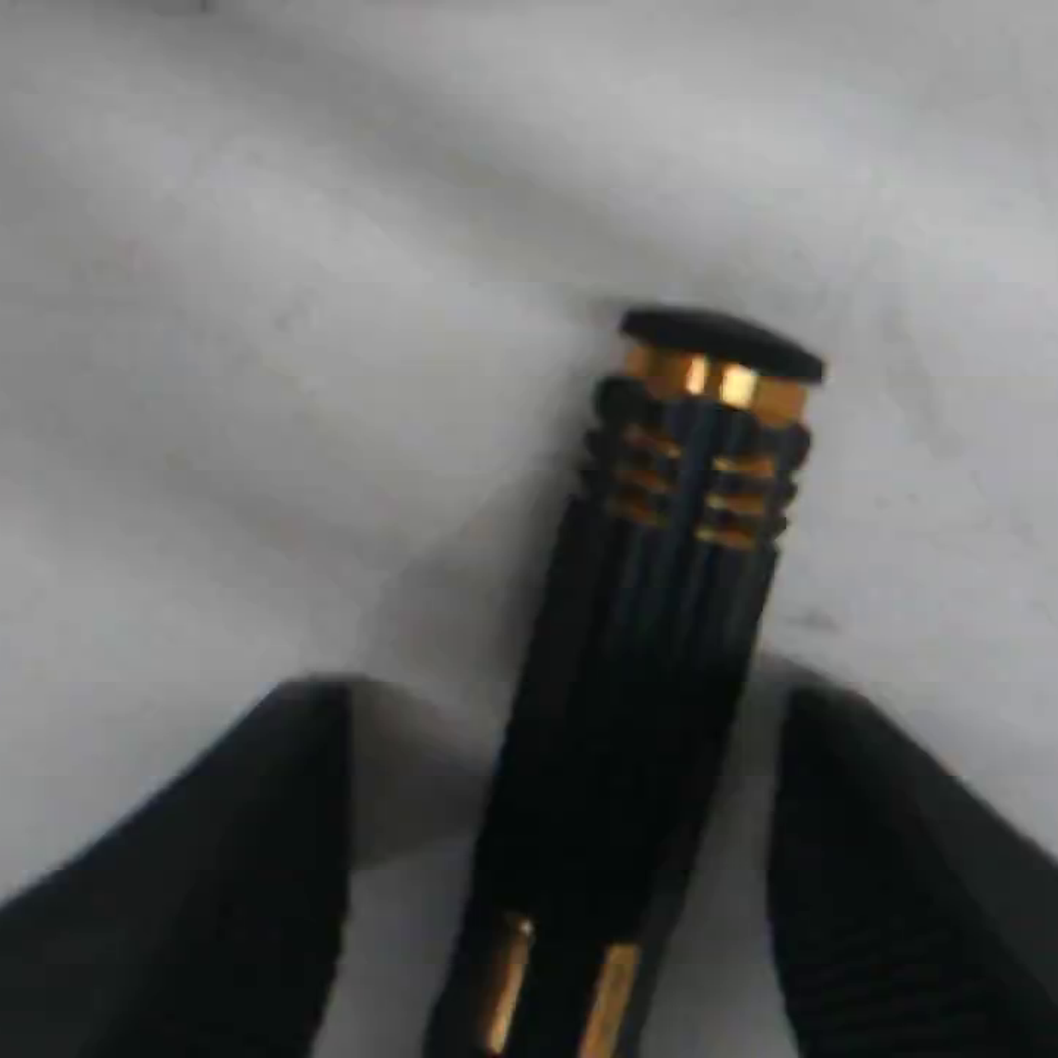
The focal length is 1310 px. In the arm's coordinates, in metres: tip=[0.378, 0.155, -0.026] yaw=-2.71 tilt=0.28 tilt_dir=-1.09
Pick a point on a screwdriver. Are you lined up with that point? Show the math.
Screwdriver: at (672, 588)
Where the gripper would land: (564, 785)
Gap right in the picture ≈ 0.008 m
Gap up in the picture ≈ 0.022 m
Picture right, in the arm's axes = (cos(yaw), sin(yaw)) = (cos(-2.71), sin(-2.71)) = (-0.908, -0.418)
Picture up, in the arm's axes = (-sin(yaw), cos(yaw)) = (0.418, -0.908)
Move = gap right * picture right + gap up * picture up = 0.008 * (-0.908, -0.418) + 0.022 * (0.418, -0.908) = (0.002, -0.023) m
Target = tip + move = (0.378, 0.155) + (0.002, -0.023) = (0.380, 0.132) m
Distance to move = sqrt(0.002^2 + (-0.023)^2) = 0.023 m
Lined up (within 0.02 m)? 0.023 >= 0.02, so no
